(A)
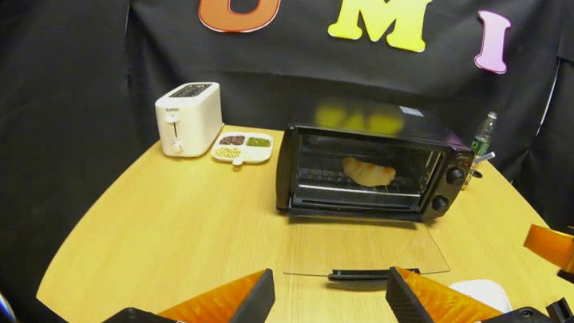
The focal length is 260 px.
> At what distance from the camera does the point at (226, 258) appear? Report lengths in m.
0.354
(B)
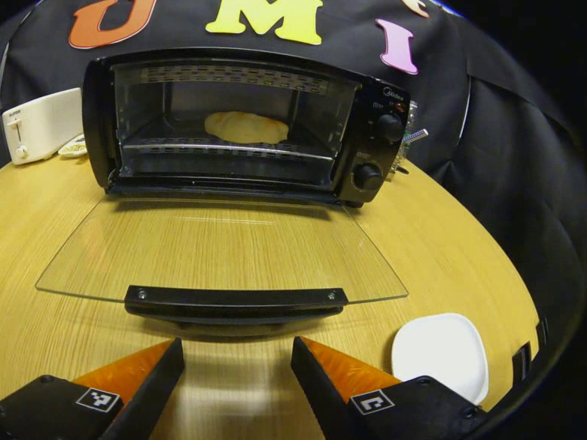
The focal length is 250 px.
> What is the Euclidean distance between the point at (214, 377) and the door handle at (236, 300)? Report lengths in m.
0.059
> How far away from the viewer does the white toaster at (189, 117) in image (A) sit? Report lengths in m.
0.528
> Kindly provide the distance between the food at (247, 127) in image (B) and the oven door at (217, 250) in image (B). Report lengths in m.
0.156
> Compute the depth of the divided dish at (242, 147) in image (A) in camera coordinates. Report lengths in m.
0.629
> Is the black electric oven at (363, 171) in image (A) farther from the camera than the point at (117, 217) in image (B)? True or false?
true
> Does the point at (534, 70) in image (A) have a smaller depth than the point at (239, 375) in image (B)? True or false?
false
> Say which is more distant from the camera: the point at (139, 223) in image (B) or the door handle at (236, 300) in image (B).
point at (139, 223) in image (B)
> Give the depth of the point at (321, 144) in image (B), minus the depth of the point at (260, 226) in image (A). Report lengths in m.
-0.149
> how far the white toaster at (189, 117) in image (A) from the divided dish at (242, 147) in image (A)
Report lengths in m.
0.162
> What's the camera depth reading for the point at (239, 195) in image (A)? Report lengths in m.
0.491
